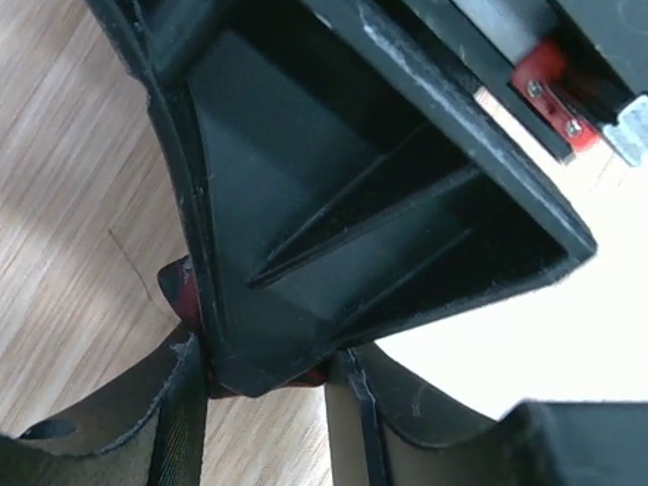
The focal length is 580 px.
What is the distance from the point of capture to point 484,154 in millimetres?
69

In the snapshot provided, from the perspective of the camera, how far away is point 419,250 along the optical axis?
9.9cm

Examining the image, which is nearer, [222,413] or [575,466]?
[575,466]

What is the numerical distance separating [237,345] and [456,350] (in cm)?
8.5

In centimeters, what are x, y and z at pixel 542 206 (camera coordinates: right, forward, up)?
(2.7, 7.4, 0.5)

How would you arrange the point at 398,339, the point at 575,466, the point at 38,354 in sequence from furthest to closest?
the point at 398,339, the point at 38,354, the point at 575,466

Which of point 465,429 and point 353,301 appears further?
point 353,301

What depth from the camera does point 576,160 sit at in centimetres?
17.8

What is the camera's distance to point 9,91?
139mm

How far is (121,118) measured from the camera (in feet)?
0.48

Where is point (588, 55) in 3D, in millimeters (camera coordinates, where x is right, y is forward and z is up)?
(34, 77, 24)

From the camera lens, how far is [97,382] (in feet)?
0.48

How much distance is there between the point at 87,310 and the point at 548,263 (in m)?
0.11

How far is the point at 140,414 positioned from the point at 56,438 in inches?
0.47

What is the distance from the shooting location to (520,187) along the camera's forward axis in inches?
2.85

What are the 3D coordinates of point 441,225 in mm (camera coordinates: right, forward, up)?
(19, 96, 3)

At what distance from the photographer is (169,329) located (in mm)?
152

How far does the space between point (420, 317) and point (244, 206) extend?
0.04 metres

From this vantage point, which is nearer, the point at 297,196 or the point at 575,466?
the point at 575,466

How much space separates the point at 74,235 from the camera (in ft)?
0.47

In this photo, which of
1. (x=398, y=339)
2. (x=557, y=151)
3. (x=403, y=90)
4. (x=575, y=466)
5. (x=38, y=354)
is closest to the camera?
(x=575, y=466)

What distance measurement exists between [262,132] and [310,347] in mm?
45
